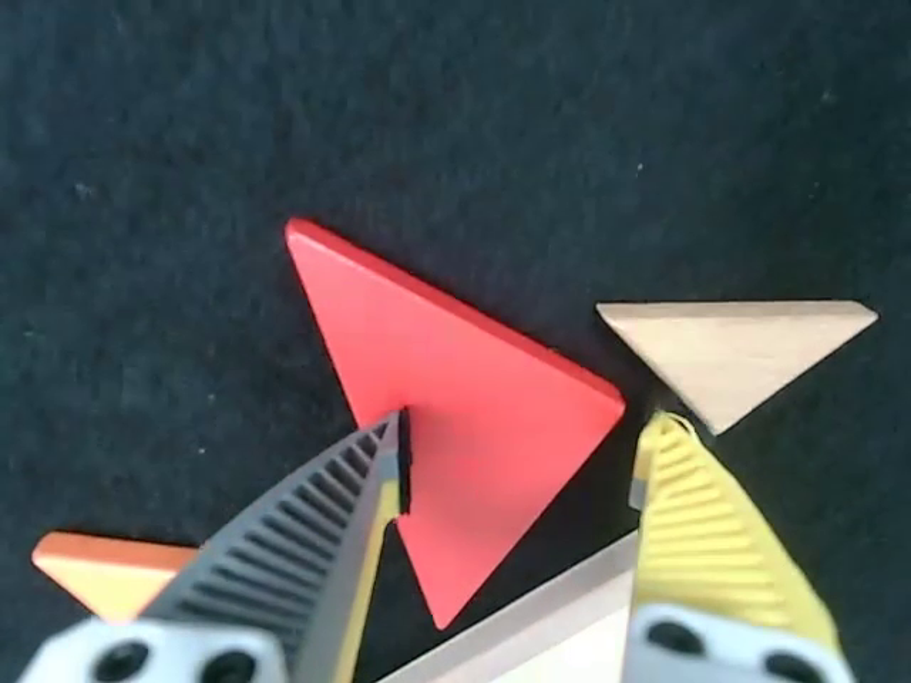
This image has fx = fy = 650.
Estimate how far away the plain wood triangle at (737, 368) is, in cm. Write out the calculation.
Actual size ≈ 2.3 cm
Endpoints: (737, 302), (738, 422)
Size in the image = sqrt((738 - 737)^2 + (422 - 302)^2) = 120 px
Distance = focal length * actual size / size in the image = 650 * 2.3 / 120 = 12.5 cm
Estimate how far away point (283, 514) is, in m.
0.10
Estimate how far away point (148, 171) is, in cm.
10.1
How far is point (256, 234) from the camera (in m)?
0.11
